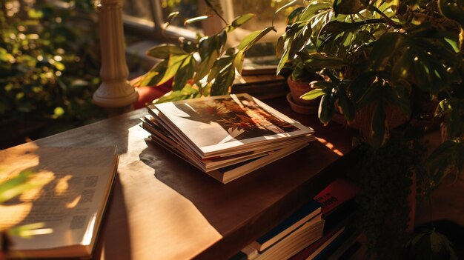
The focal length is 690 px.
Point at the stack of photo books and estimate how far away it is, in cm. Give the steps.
Position in the image: (224, 134)
Endpoints: (141, 125), (312, 140)
Span in pixels = √((312 - 141)² + (140 - 125)²) = 172 px
Physical span ≈ 28.0 cm
Depth = focal length × physical span / span in pixels = 690 × 28.0 / 172 = 112.3 cm
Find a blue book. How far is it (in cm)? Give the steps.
Position in the image: (288, 225)
Endpoints: (253, 247), (320, 204)
Span in pixels = √((320 - 253)² + (247 - 204)²) = 80 px
Physical span ≈ 13.0 cm
Depth = focal length × physical span / span in pixels = 690 × 13.0 / 80 = 112.1 cm
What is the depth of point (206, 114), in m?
1.18
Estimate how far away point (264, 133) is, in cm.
111.6
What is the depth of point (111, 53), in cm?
135.4
